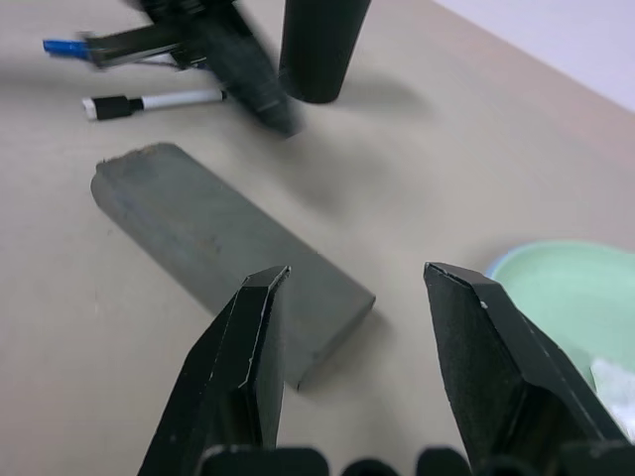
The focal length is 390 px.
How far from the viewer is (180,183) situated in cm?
21.7

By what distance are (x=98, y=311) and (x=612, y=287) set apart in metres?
0.297

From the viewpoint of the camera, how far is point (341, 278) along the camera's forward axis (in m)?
0.197

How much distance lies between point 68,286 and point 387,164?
0.729 feet

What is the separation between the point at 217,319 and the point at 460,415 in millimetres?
54

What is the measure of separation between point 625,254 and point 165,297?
0.273m

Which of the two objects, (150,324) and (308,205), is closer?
(150,324)

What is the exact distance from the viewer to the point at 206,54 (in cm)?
19.4

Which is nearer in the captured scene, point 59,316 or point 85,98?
point 59,316

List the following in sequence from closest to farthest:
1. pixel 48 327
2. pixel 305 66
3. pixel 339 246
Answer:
pixel 48 327, pixel 339 246, pixel 305 66

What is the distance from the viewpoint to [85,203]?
22.6 centimetres

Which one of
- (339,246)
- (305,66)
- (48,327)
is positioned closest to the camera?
(48,327)

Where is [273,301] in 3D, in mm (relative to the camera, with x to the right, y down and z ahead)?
(-8, 13, 80)

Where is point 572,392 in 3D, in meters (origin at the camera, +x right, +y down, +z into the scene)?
(0.040, 0.024, 0.060)

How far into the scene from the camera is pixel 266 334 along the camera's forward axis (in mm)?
72

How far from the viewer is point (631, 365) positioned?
21.7 centimetres

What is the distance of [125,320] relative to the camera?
186 mm

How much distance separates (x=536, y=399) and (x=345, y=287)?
0.439 feet

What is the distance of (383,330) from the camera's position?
0.203 m

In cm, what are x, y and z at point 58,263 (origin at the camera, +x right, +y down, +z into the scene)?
(-13.1, 1.3, 19.8)

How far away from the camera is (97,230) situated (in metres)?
0.216

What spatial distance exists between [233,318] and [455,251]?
0.207m

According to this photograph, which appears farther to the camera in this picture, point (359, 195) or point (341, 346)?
point (359, 195)
